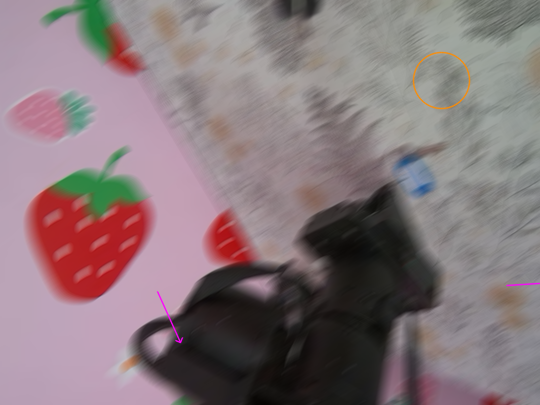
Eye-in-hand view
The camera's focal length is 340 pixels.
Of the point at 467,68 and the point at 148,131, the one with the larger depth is the point at 148,131.
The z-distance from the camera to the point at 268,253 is 687 mm.
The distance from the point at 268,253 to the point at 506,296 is 418 mm.
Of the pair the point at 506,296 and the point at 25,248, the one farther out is the point at 25,248.
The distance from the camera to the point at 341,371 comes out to 186 mm.
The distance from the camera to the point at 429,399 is 620 mm.
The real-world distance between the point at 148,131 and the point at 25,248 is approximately 239 mm.
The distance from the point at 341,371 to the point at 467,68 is 232 mm.
